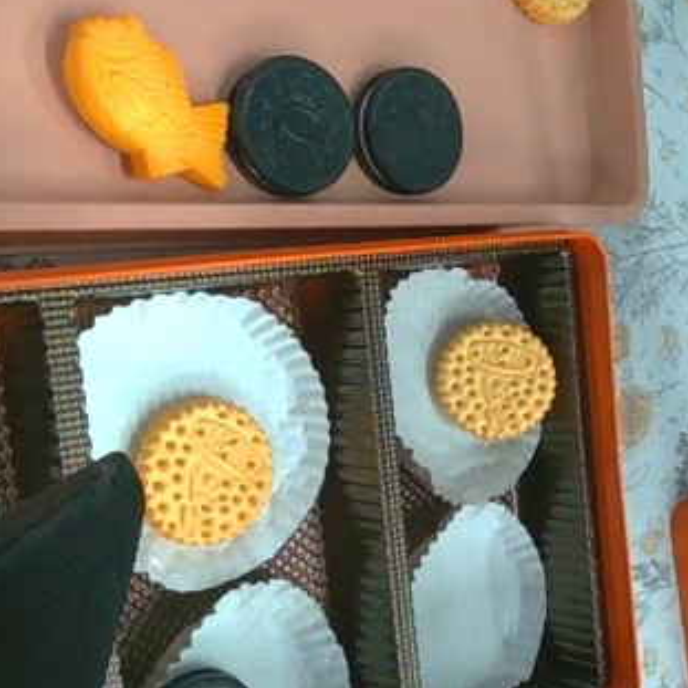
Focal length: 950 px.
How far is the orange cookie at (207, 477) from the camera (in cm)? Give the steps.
Actual size ≈ 4.9 cm
Endpoints: (189, 398), (223, 542)
Apparent size = √((223 − 189)² + (542 − 398)²) = 148 px
Distance = focal length × actual size ÷ apparent size = 950 × 4.9 ÷ 148 = 31.5 cm
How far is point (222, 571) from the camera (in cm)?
32.1
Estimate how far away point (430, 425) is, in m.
0.38
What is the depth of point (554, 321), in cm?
39.2
